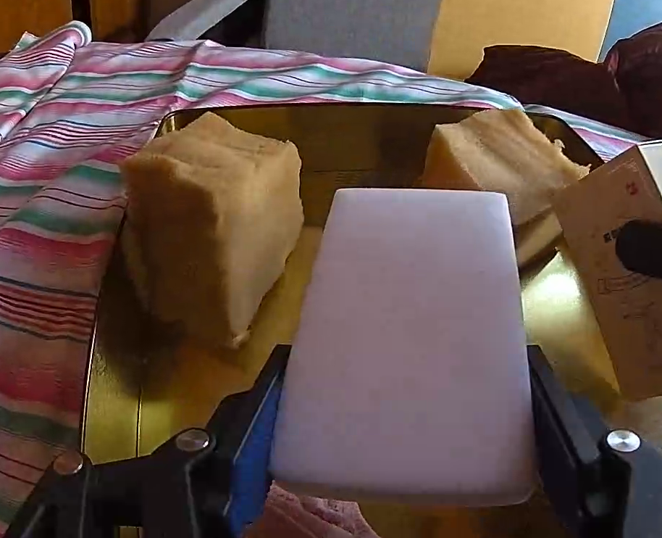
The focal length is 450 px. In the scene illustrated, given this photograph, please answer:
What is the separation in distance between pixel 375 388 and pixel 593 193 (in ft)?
0.376

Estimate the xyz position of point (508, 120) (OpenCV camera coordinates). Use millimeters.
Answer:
(101, -86, 233)

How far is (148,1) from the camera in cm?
112.5

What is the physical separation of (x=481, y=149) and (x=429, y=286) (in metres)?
0.135

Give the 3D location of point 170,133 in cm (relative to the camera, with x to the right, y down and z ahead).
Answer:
(-7.6, -6.0, 19.2)

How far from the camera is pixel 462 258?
121 millimetres

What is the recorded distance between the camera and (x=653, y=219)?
0.126 m

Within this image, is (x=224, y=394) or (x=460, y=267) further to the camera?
(x=224, y=394)

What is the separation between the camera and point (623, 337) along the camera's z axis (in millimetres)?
147

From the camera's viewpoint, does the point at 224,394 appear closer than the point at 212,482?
No

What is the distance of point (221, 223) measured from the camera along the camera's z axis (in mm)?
162

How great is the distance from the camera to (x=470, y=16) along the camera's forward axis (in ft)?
2.598

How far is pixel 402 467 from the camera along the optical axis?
3.40 inches

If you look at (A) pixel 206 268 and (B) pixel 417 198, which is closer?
(B) pixel 417 198

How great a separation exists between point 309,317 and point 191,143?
111 millimetres

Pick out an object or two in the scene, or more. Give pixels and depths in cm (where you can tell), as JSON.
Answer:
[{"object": "mirror-like floor", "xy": [115, 381]}, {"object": "white rectangular foam block", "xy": [412, 344], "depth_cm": 10.5}]

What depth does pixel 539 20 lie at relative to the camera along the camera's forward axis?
0.763 meters

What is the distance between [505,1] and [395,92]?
61.8 centimetres
